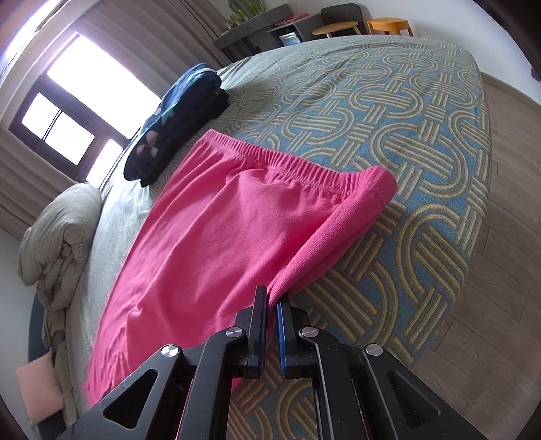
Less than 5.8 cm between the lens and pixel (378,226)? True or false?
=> false
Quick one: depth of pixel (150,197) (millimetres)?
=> The camera is 385 mm from pixel (150,197).
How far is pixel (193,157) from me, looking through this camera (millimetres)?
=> Roughly 283 mm.
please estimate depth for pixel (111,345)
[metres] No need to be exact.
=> Roughly 0.27 m from the viewpoint.
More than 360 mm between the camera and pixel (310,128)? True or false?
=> false
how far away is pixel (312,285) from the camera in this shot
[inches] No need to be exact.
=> Roughly 5 in from the viewpoint.
